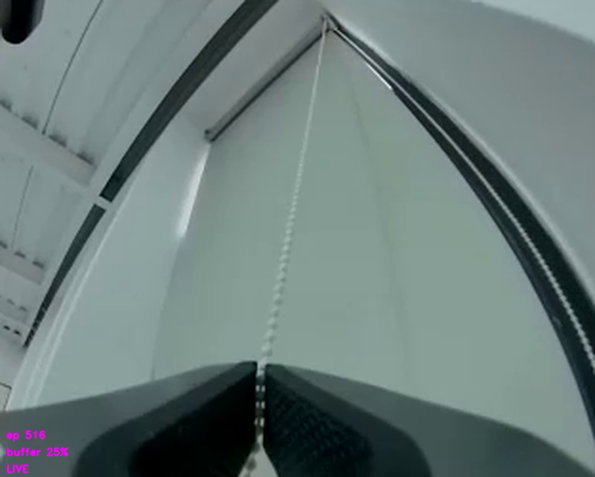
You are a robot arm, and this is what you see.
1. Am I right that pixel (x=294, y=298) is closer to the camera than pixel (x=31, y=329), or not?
Yep.
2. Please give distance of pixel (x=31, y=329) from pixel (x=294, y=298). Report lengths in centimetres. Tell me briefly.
530.5 cm
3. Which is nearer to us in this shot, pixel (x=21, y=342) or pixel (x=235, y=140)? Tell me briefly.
I'd say pixel (x=235, y=140).
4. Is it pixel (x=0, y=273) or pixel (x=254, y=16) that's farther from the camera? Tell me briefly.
pixel (x=0, y=273)
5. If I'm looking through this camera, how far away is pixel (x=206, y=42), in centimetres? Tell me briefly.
It's about 105.3 cm away.
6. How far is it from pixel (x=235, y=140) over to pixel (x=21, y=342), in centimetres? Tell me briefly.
~600.4 cm
